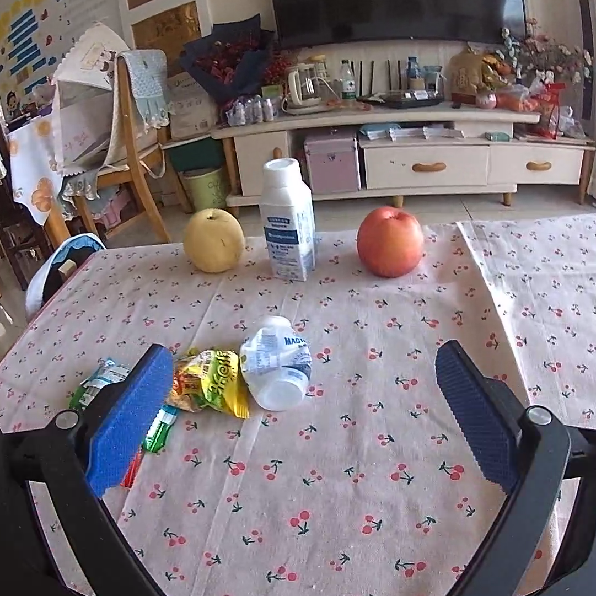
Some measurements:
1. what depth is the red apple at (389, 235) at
Looks like 35.7cm.
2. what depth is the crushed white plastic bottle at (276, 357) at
Looks like 27.9cm.
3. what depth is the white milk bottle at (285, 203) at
Looks like 35.0cm.
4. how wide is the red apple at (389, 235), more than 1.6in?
Yes
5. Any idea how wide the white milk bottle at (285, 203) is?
It measures about 5.7cm.
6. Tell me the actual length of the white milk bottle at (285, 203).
It comes to about 14.1cm.
